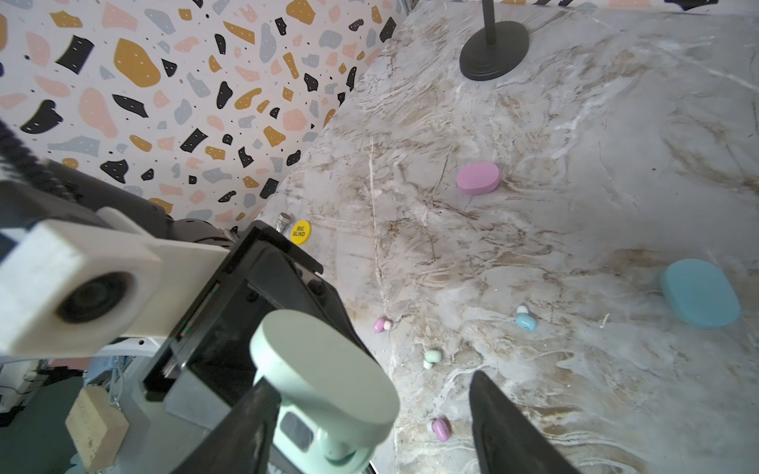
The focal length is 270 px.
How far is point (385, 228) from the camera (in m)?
0.462
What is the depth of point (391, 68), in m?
0.608
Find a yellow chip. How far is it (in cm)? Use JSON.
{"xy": [300, 232], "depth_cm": 55.1}
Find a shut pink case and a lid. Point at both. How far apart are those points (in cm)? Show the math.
Shut pink case: pixel (478, 176), depth ≈ 39.0 cm
Lid: pixel (329, 369), depth ≈ 9.0 cm
Difference across the image ≈ 20.8 cm
Depth difference = 39.0 − 9.0 = 30.0 cm
Distance = √(difference across the image² + depth difference²) = √(20.8² + 30.0²) = 36.5 cm
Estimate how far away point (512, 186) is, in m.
0.385
